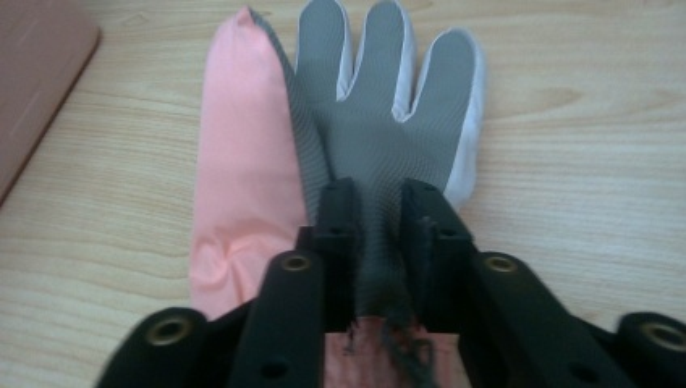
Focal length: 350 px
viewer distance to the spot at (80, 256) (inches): 6.7
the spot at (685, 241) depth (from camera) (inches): 4.8
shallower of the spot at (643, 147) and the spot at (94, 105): spot at (643, 147)
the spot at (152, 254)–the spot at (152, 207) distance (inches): 1.0
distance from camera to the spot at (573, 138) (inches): 5.7
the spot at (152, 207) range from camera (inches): 6.8
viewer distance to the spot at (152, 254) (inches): 6.4
